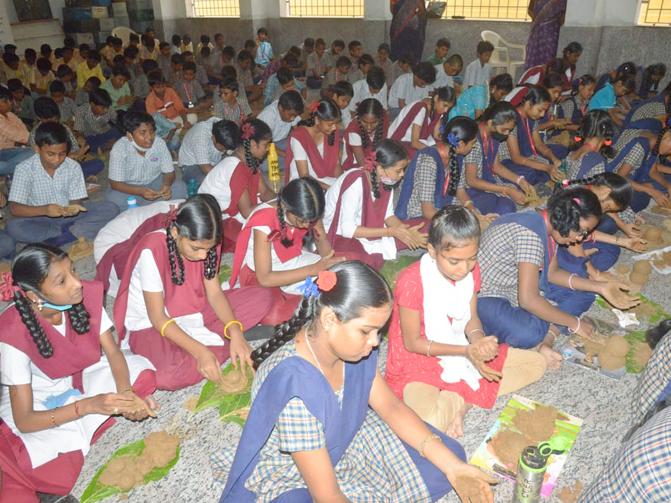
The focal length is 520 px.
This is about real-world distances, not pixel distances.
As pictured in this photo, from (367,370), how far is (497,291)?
4.37 ft

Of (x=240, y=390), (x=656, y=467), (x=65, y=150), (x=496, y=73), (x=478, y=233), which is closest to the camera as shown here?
(x=656, y=467)

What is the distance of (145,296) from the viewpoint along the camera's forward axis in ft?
7.96

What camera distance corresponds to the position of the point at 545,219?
257 cm

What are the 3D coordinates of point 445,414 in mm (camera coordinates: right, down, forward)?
(478, 709, 2266)

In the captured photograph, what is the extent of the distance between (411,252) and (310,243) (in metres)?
0.85

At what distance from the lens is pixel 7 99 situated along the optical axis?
507 cm

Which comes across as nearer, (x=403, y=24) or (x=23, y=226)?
(x=23, y=226)

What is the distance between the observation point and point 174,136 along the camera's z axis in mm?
6062

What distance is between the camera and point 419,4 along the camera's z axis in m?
9.14

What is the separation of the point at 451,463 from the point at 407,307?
0.67 metres

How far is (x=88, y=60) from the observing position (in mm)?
7996

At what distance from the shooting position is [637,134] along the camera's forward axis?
4379 millimetres

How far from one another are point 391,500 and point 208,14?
45.3 feet

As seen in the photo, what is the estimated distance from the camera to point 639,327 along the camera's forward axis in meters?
2.95

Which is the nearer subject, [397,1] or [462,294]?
[462,294]

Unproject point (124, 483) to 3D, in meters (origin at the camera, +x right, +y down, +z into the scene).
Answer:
(-0.84, 0.92, 2.07)

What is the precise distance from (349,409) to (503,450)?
875mm

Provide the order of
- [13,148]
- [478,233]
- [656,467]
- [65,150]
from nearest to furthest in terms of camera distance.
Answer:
[656,467], [478,233], [65,150], [13,148]

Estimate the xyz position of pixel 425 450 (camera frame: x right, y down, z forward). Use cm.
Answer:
(30, 66, 173)

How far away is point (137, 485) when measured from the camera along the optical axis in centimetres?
210

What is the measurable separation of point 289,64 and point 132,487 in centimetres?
781
